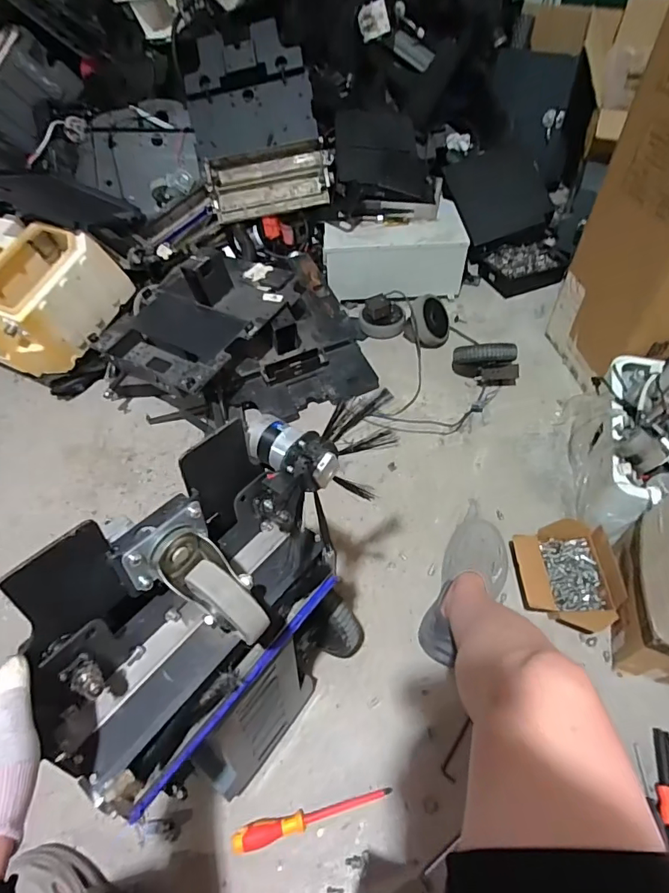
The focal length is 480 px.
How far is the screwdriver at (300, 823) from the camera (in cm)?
76.2
